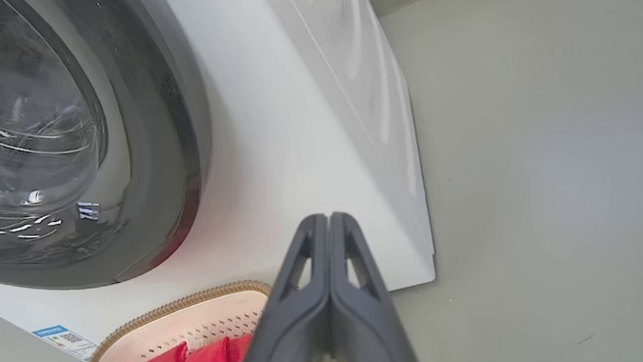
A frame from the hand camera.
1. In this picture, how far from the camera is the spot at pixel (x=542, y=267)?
19.7 inches
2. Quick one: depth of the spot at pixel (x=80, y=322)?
24.9 inches
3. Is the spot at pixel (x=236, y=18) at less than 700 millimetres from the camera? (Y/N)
Y
